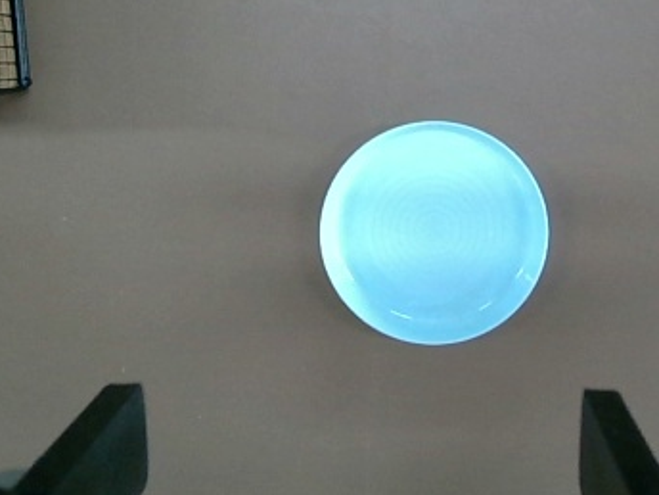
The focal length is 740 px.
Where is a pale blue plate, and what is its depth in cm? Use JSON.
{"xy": [435, 212], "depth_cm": 61.2}
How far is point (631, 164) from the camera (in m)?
0.61
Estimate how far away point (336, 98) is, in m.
0.61
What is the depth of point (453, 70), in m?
0.60
